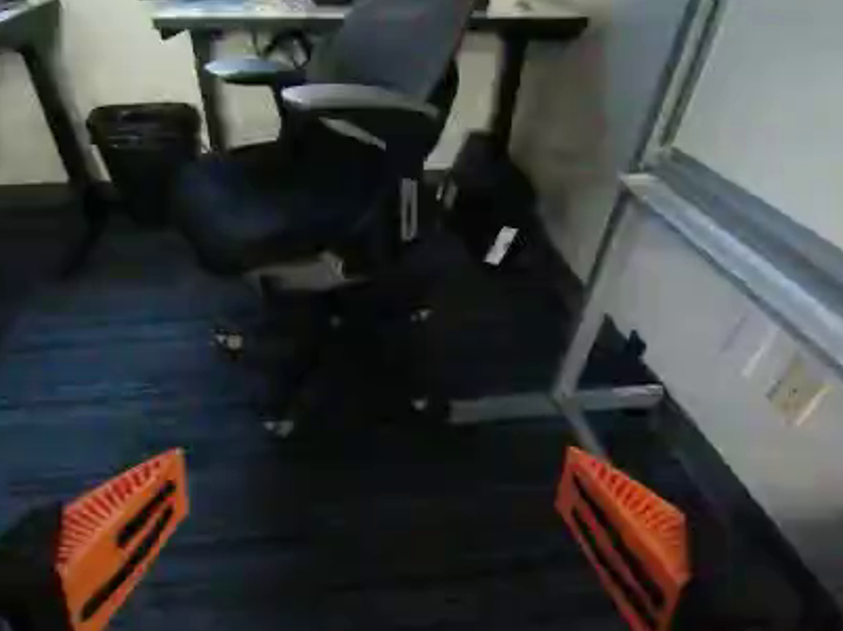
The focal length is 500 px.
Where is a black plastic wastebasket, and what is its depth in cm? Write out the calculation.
Location: (145, 154)
Edges: (143, 103), (143, 223)
Span in pixels = 223 - 103 = 120 px
Physical span ≈ 44.2 cm
Distance from the camera = focal length × physical span / span in pixels = 500 × 44.2 / 120 = 184.2 cm
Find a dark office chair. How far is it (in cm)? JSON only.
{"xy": [424, 3], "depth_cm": 89.9}
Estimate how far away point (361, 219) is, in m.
0.984
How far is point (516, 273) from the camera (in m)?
1.813
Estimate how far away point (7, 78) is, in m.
1.828
